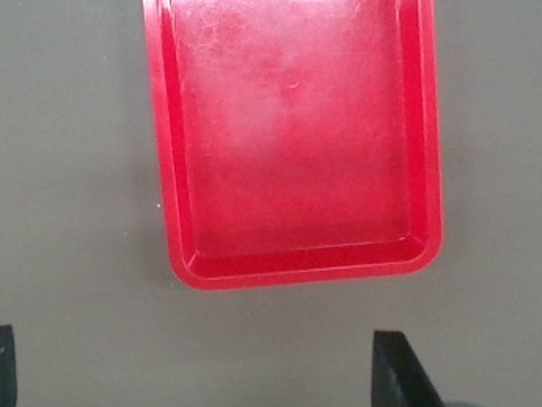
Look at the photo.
* **forward end effector travel left to the plain red tray @ (292, 36):** 0.433 m.
* **the plain red tray @ (292, 36) left-right offset from the fingertips:** Right by 0.066 m.
* **Up/down (gripper camera) from the gripper axis to the plain red tray @ (292, 36):** Up.
